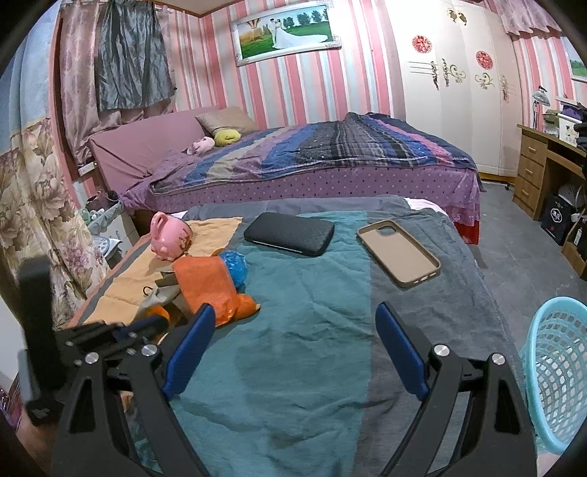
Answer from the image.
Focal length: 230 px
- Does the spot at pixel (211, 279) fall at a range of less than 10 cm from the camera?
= no
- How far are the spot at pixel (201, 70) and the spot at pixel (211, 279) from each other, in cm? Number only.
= 315.2
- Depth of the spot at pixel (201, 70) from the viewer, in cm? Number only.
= 214.4
